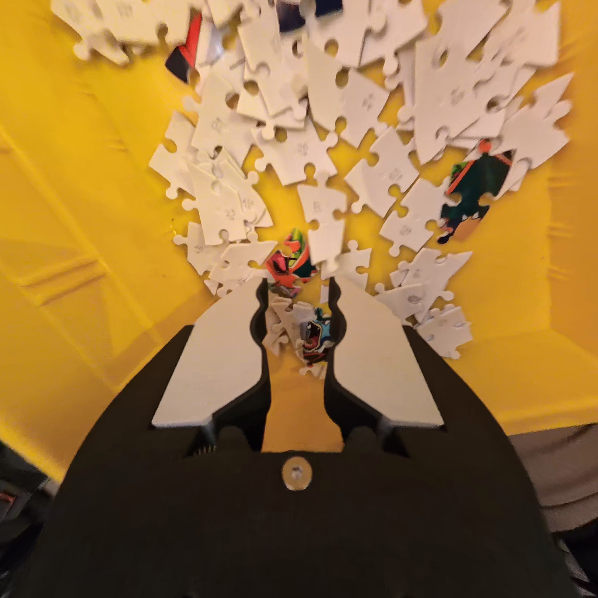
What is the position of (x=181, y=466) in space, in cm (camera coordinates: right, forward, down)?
(-2.3, 5.0, 3.3)

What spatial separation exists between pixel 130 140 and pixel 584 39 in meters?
0.184

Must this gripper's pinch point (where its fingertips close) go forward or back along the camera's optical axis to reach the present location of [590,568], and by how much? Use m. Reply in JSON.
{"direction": "forward", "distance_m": 0.087}

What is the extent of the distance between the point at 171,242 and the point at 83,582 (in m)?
0.129

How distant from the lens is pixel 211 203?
0.128 m

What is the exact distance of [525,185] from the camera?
0.117 m

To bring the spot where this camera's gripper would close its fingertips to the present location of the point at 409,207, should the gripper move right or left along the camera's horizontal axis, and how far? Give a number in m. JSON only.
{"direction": "right", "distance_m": 0.054}

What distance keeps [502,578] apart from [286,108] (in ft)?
0.480

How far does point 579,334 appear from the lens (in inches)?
5.11

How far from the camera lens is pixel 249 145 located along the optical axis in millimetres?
117

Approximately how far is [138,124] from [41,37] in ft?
0.130

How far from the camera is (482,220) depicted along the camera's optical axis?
0.125 m

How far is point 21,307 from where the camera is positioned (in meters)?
0.076

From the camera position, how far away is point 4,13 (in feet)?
0.299

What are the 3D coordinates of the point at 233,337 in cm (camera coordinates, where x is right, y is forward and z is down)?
(-2.3, 8.7, 1.3)

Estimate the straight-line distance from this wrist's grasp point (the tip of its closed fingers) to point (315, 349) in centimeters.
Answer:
4.8

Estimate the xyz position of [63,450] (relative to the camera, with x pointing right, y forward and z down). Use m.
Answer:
(-0.072, 0.077, 0.046)

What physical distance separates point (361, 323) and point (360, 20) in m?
0.114

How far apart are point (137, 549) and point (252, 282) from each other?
0.092 meters

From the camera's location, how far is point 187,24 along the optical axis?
0.099 meters

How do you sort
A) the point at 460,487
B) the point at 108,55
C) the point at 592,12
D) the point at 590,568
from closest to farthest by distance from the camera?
the point at 460,487 → the point at 592,12 → the point at 108,55 → the point at 590,568

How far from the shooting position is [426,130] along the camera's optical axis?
107mm

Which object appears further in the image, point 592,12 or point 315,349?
point 315,349

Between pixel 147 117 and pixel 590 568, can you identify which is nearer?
pixel 147 117

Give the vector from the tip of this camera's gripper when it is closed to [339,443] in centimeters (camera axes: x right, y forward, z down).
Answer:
(2.3, 0.1, 9.3)

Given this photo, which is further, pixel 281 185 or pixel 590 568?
pixel 590 568

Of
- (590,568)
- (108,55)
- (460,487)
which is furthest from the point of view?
(590,568)
